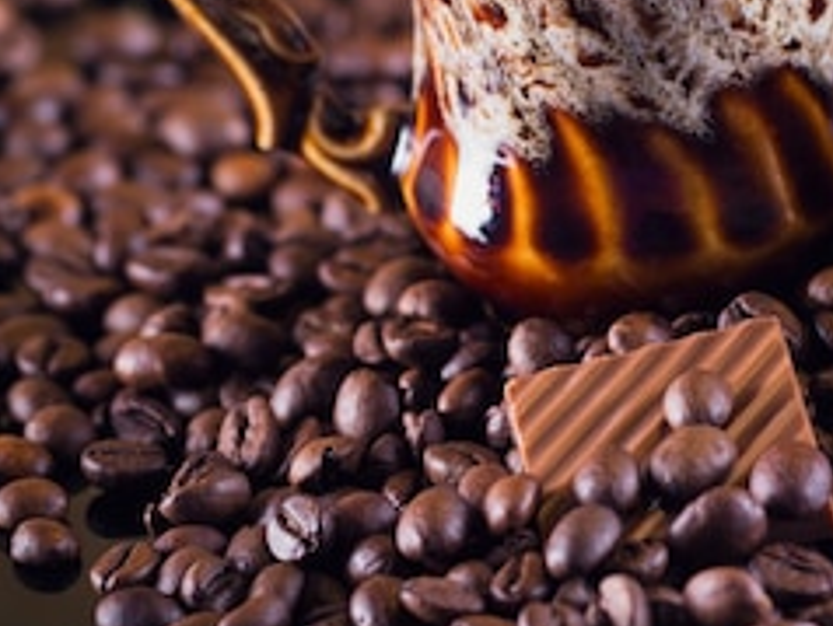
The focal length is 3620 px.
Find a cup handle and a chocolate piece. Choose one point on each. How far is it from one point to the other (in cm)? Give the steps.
Cup handle: at (264, 8), depth ~ 52.1 cm
Chocolate piece: at (638, 407), depth ~ 47.0 cm
Offset in the image plane ~ 7.8 cm
Depth offset = 52.1 - 47.0 = 5.1 cm
Distance = sqrt(offset in the image plane**2 + depth offset**2) = sqrt(7.8**2 + 5.1**2) = 9.3 cm
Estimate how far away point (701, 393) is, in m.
0.47
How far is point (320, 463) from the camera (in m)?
0.48
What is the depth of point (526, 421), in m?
0.47
